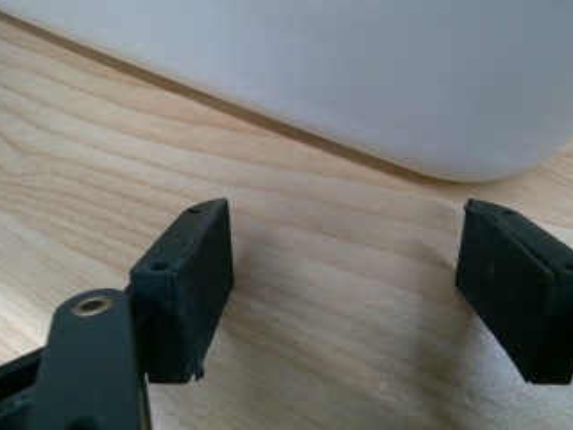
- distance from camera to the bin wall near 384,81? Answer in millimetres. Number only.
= 86
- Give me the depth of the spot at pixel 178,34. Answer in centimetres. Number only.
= 10.8
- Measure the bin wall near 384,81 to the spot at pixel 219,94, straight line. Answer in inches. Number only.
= 2.2
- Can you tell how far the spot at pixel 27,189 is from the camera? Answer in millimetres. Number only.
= 125
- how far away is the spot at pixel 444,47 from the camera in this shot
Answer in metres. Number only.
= 0.072
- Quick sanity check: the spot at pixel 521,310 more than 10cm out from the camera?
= No.
